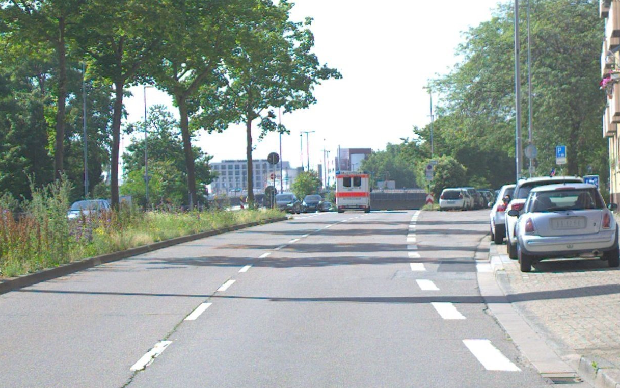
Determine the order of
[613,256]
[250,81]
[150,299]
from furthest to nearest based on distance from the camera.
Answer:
[250,81] > [613,256] > [150,299]

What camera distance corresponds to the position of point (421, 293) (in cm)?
2603

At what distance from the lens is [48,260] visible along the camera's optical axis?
31325mm

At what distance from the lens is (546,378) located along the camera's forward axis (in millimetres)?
14453

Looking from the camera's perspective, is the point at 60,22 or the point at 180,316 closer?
the point at 180,316

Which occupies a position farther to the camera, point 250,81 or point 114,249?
point 250,81

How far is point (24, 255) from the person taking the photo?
30.3m

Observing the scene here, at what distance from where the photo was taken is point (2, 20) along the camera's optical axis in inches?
1523

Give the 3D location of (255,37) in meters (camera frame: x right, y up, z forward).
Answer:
(-1.96, 5.64, 63.50)

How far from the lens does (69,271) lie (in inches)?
1244

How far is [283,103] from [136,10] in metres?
37.8

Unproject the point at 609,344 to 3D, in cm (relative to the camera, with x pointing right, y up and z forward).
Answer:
(292, -146, 1704)

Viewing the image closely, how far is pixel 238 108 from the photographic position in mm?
79632

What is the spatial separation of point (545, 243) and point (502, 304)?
529 cm

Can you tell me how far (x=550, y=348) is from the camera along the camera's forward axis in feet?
55.7

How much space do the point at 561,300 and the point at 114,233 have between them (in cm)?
1694

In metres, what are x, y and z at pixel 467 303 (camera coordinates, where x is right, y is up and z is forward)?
(2.15, -1.48, 23.76)

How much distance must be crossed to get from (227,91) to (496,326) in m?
58.4

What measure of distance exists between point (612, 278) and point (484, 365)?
12433 millimetres

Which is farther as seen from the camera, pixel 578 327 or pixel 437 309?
pixel 437 309

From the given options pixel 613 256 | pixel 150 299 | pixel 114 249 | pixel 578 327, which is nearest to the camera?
pixel 578 327

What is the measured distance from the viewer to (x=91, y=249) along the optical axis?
3570 centimetres

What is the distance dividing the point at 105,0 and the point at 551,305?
1982 centimetres
